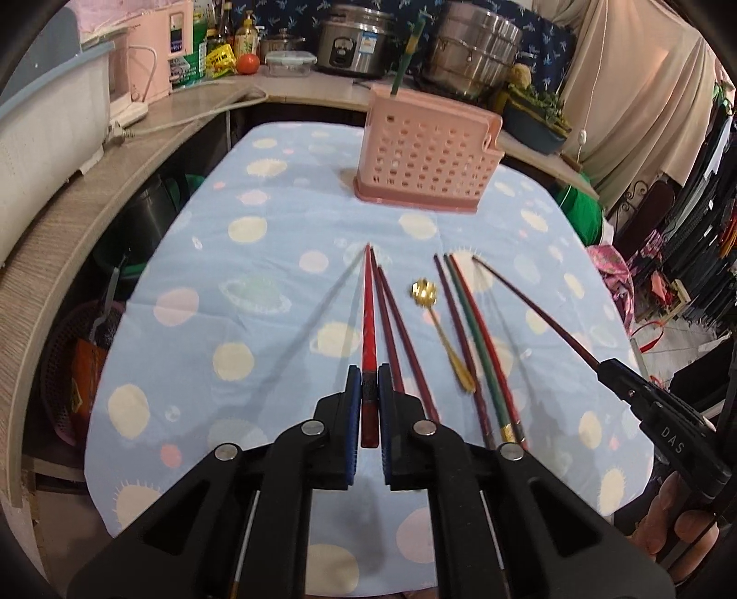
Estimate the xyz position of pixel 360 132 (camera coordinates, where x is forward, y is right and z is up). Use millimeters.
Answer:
(502, -16, 337)

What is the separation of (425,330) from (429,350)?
2.1 centimetres

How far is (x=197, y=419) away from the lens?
0.17 meters

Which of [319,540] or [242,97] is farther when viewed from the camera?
[242,97]

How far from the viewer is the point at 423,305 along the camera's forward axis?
27.4 centimetres

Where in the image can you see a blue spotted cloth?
(276, 257)

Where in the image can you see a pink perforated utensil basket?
(425, 159)

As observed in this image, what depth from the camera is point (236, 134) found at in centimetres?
61.7

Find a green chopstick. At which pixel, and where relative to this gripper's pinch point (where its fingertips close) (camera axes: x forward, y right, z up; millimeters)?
(406,60), offset (67, 36, 263)

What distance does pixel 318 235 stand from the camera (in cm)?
30.2

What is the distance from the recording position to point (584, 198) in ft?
2.57

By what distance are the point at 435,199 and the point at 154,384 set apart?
0.39 metres

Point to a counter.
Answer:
(92,184)

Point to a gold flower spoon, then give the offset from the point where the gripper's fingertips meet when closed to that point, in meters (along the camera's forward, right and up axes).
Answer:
(438,322), offset (0.135, 0.067, 0.012)

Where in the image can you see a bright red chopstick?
(368,314)

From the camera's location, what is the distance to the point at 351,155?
16.79 inches

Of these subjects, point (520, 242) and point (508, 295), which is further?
point (520, 242)

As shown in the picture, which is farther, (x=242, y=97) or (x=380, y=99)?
(x=242, y=97)

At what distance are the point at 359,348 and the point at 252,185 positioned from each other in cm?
26.4

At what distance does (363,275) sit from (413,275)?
0.05m

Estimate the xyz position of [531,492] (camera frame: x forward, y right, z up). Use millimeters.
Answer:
(45, 37, -44)

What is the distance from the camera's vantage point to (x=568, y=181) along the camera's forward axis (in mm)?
639

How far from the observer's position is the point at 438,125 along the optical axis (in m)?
0.27
